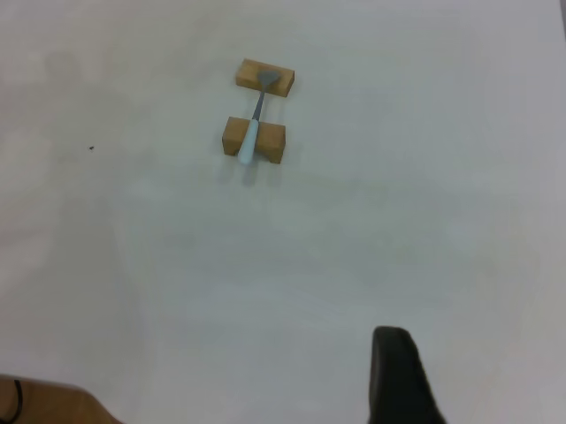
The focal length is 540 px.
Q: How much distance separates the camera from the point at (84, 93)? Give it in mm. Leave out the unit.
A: 607
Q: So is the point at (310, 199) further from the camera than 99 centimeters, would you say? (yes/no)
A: No
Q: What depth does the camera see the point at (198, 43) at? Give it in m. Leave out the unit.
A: 0.645
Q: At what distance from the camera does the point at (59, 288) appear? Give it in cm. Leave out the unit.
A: 48.6
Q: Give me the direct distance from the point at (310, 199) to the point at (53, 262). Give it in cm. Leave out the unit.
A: 24.9
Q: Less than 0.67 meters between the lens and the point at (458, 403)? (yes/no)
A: Yes
